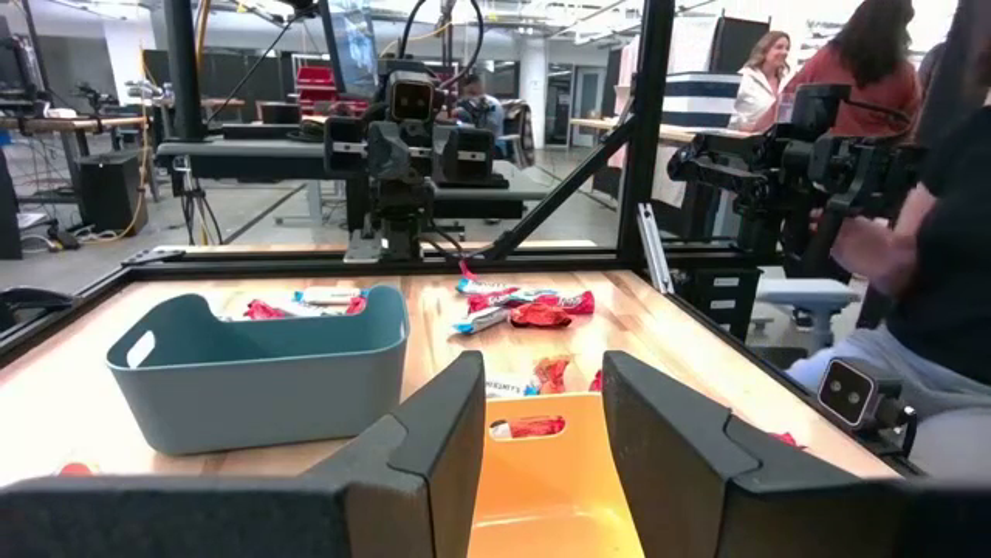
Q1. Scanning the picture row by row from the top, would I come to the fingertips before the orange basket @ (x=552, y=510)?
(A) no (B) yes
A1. B

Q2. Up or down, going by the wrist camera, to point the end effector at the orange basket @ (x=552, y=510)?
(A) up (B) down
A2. B

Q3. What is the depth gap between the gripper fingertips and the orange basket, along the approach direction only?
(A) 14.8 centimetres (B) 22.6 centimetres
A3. A

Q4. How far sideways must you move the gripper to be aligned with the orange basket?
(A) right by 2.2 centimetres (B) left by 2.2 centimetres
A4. A

